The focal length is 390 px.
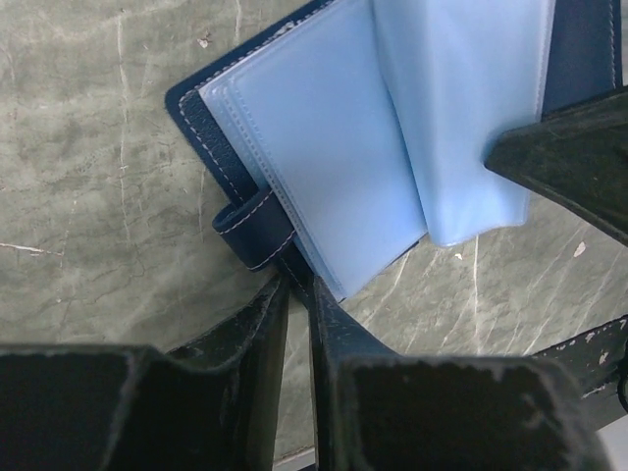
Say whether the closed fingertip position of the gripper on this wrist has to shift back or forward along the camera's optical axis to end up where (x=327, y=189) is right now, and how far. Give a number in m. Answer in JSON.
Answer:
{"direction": "back", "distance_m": 0.019}

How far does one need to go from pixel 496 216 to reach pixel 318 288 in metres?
0.082

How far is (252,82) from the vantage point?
0.352 feet

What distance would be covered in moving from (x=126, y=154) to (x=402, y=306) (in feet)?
0.447

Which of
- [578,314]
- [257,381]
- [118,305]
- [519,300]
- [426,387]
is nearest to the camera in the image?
[426,387]

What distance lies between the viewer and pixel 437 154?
13.3 cm

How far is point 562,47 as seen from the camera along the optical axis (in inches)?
8.69

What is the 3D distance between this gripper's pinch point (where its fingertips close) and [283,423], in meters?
0.078

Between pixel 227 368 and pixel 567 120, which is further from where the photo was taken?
pixel 567 120

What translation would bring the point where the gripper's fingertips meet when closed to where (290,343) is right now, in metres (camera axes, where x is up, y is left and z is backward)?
(-0.027, 0.011, -0.016)

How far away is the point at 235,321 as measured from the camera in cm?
9.5

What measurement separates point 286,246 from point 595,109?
10.2 centimetres

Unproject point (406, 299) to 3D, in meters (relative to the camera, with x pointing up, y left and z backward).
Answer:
(-0.030, -0.045, -0.186)

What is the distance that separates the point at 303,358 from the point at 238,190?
0.085m

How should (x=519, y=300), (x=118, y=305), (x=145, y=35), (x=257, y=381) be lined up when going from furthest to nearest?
(x=519, y=300)
(x=118, y=305)
(x=145, y=35)
(x=257, y=381)

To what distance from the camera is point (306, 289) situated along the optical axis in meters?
0.150

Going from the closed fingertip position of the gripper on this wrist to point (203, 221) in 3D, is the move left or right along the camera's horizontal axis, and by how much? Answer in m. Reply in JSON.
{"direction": "left", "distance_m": 0.038}

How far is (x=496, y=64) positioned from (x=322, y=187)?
65mm

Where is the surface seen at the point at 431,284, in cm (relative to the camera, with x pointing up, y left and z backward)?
(-2.3, -5.8, -19.0)

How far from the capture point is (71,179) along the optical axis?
0.110 metres

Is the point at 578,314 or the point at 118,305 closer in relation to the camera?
the point at 118,305

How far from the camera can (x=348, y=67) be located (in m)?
0.121

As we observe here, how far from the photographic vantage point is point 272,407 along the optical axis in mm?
111

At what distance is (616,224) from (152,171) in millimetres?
144

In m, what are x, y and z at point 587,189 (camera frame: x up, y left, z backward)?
(0.015, -0.085, -0.118)

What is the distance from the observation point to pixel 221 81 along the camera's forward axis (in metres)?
0.105

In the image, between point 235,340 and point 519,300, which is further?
point 519,300
